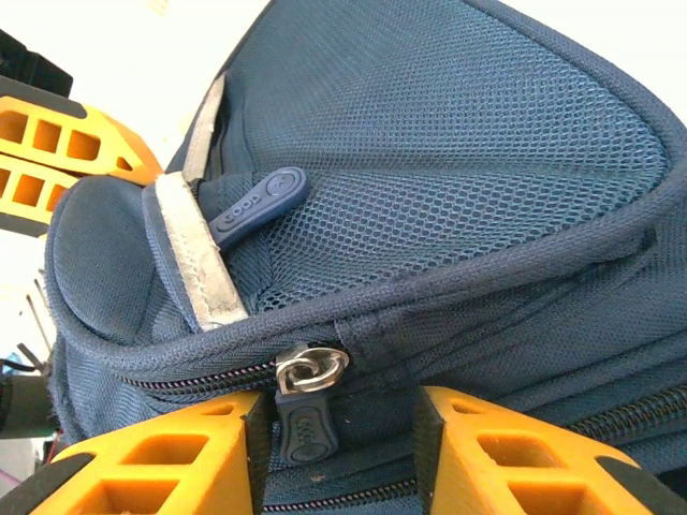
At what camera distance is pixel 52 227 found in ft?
0.392

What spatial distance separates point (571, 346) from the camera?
0.288 feet

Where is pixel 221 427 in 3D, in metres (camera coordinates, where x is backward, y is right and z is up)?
(-0.072, -0.020, -0.029)

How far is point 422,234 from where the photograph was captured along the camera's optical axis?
0.082 metres

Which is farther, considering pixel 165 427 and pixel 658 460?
pixel 658 460

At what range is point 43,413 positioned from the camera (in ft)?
1.413

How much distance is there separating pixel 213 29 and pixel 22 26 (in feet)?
0.956

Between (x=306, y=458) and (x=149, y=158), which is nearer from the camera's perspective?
(x=306, y=458)

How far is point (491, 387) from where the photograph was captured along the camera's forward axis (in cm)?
9.2

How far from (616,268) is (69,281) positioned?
0.122 m

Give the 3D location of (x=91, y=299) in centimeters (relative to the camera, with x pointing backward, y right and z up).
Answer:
(-10.1, -6.0, -1.1)

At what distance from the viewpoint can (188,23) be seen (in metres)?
0.560

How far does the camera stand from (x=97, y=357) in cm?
8.7

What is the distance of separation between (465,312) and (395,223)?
22mm

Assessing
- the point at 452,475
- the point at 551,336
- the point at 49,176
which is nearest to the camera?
the point at 452,475

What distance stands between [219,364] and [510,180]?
0.216 feet

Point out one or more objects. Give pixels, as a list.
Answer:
- metal ring [312, 368]

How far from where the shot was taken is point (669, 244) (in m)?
0.084
